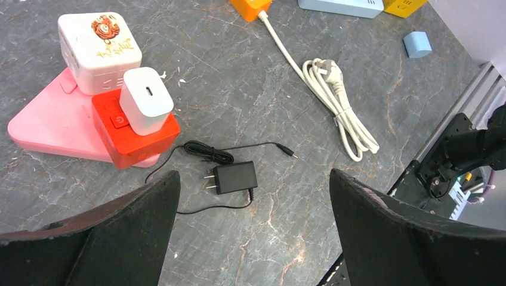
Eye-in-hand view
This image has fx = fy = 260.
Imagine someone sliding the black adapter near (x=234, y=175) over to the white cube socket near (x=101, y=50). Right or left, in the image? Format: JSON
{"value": "left"}
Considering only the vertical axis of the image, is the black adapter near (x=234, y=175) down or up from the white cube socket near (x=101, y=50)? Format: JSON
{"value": "down"}
